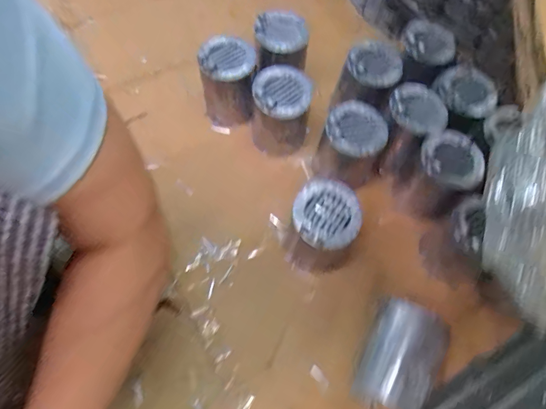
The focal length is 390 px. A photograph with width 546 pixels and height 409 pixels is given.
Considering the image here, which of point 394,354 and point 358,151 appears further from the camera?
point 358,151

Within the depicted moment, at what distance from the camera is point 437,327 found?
17.66 inches

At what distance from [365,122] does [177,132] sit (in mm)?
348

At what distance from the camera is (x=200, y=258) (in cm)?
57.7

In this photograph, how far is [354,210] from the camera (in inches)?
19.36

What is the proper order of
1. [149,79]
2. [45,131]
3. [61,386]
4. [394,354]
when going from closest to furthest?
[45,131]
[61,386]
[394,354]
[149,79]

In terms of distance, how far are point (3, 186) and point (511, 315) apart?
0.594 m

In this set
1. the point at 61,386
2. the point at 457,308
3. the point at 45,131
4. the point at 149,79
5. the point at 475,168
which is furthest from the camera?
the point at 149,79

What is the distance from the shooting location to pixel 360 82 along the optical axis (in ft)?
1.971

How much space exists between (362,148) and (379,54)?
17.6cm

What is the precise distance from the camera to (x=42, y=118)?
0.701 feet

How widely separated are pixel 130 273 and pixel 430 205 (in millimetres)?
438

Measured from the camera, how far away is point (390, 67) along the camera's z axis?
615 mm

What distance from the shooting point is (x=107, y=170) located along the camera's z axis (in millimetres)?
272

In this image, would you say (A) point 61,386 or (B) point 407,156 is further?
(B) point 407,156

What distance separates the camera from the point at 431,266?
59.7 cm

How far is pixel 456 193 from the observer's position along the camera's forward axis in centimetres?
53.9

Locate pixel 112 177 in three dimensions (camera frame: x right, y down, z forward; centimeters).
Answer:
(-11.2, -1.9, 27.3)

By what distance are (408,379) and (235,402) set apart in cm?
21.1

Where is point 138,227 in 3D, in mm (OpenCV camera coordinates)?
(-97, 16, 282)

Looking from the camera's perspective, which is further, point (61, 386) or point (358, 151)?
point (358, 151)

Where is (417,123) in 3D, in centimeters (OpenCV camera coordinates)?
(20.5, -11.5, 55.5)

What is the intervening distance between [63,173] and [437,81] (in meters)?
0.572
